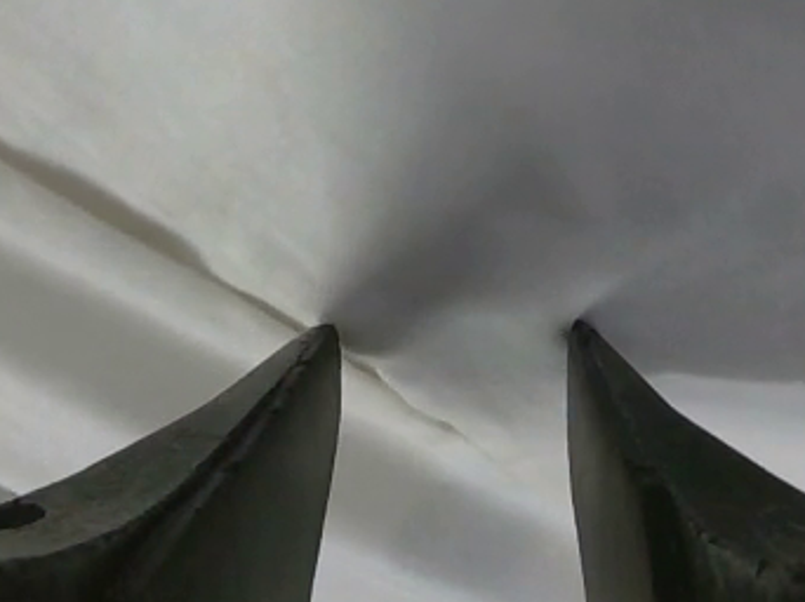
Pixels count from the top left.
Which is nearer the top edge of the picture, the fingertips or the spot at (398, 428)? the fingertips
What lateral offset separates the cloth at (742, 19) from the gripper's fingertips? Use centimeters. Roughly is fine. right: 3
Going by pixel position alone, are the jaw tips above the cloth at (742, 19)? no
